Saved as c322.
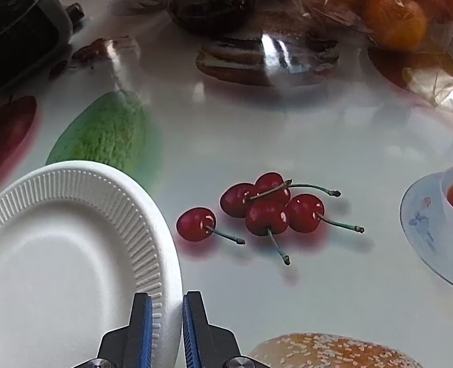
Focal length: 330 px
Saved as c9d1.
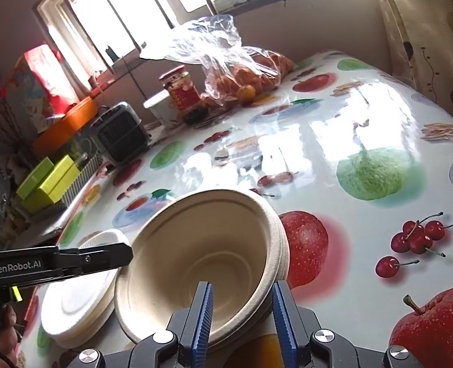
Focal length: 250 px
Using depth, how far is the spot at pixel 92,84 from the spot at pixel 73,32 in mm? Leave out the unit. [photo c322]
102
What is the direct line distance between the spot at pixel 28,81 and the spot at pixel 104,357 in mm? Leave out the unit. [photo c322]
272
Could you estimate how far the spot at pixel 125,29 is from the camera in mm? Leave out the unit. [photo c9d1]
684
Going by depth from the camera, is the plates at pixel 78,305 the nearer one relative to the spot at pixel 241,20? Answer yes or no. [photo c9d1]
yes
